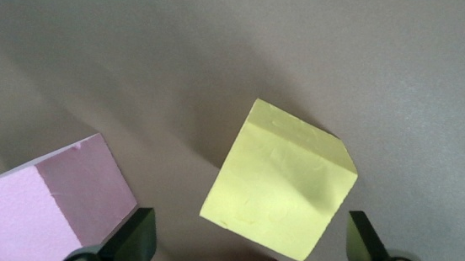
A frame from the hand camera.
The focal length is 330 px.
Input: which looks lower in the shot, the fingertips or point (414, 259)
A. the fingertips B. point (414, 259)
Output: B
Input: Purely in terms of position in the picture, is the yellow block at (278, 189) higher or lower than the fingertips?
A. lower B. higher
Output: B
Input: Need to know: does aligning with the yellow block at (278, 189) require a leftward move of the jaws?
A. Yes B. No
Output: B
